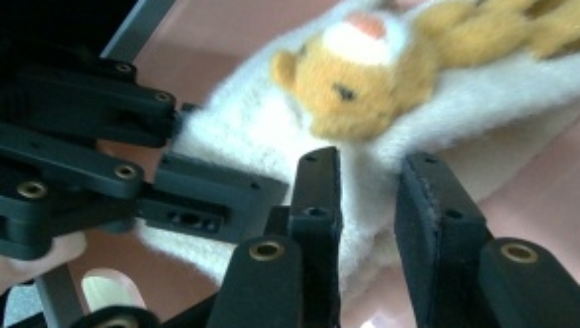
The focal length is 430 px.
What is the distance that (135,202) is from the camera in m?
0.129

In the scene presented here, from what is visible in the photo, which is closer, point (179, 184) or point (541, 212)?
point (179, 184)

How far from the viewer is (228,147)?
14.8 cm

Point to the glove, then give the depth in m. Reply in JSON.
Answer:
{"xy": [482, 97], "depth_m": 0.108}

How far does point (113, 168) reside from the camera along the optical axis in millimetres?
123

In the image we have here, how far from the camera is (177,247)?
15.9cm

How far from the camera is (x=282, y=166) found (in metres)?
0.141

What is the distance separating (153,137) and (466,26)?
0.115 meters

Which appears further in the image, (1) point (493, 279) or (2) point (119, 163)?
(2) point (119, 163)

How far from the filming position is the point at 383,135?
0.368 ft

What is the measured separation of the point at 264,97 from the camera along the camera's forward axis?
145 mm

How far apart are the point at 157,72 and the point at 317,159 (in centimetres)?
13.4

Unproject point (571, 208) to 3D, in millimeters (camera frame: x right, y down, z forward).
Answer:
(103, 16, 150)

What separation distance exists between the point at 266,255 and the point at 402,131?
5.7 centimetres

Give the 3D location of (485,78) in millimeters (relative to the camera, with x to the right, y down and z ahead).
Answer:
(54, -23, 113)

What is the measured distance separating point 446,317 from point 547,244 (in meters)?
0.102

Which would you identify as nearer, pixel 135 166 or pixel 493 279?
pixel 493 279

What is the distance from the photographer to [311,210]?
0.075m
